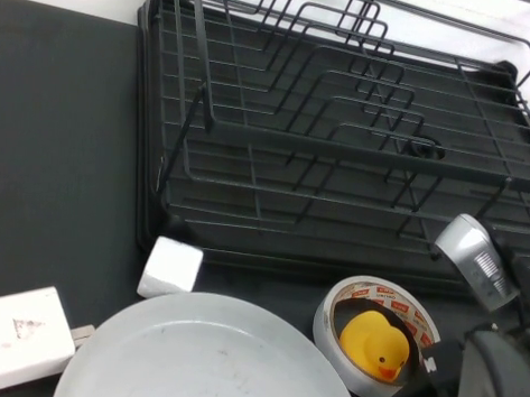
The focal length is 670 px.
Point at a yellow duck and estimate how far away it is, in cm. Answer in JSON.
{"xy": [374, 345], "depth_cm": 47.1}
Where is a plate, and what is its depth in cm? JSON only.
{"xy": [191, 380], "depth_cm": 42.9}
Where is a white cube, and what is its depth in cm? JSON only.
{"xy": [16, 338], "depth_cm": 38.6}
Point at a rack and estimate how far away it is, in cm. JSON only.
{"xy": [313, 68], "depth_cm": 70.5}
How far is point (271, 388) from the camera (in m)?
0.45
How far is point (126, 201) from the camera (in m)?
0.52
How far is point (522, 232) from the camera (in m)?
0.63
